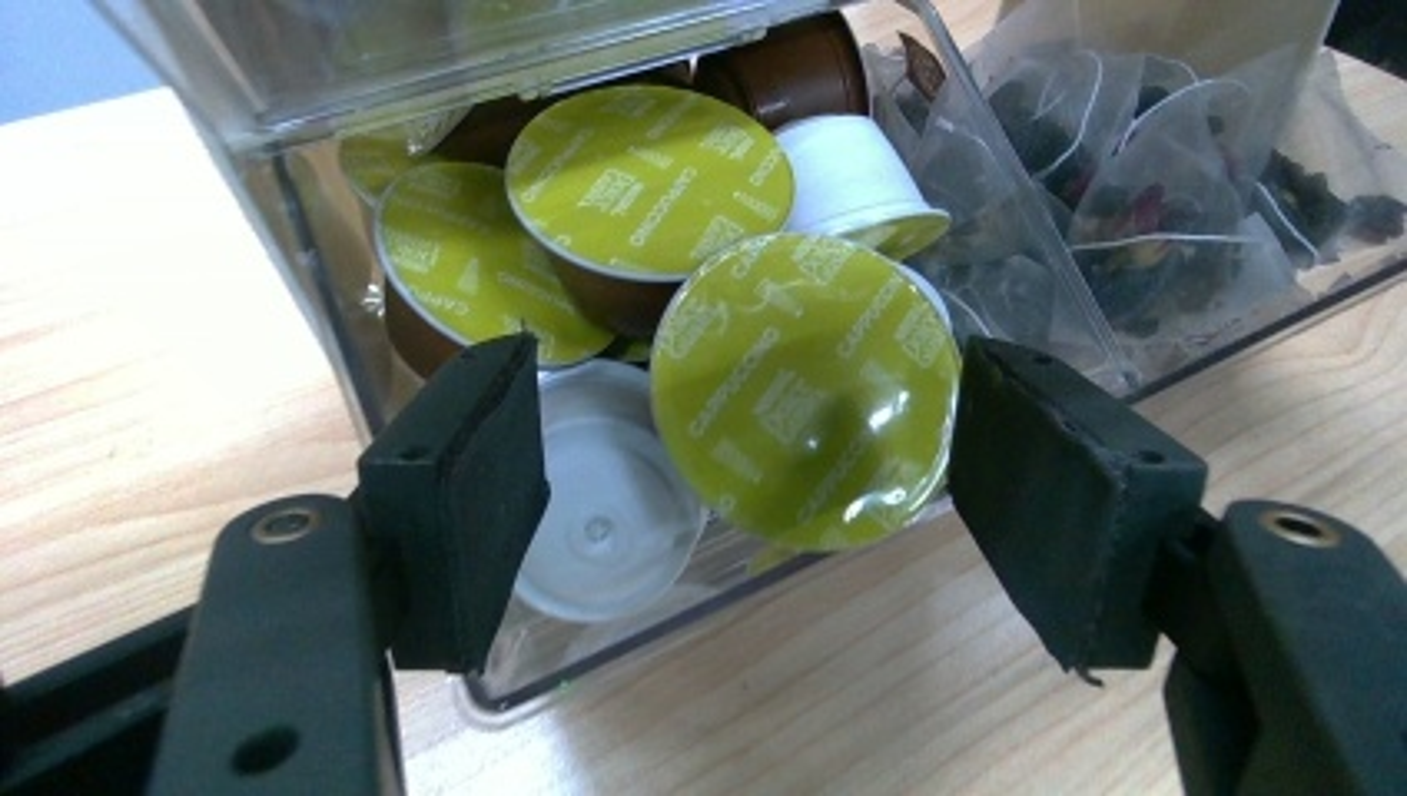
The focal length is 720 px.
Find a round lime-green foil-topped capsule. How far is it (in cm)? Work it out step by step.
Pixel: (804, 366)
Opposite edges: (780, 544), (824, 238)
Size in the image = sqrt((824 - 780)^2 + (544 - 238)^2) = 309 px
Physical size ≈ 5.2 cm
Depth = focal length * physical size / size in the image = 720 * 5.2 / 309 = 12.1 cm
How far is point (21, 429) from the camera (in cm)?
22.8
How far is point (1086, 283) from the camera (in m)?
0.165
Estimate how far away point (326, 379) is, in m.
0.238
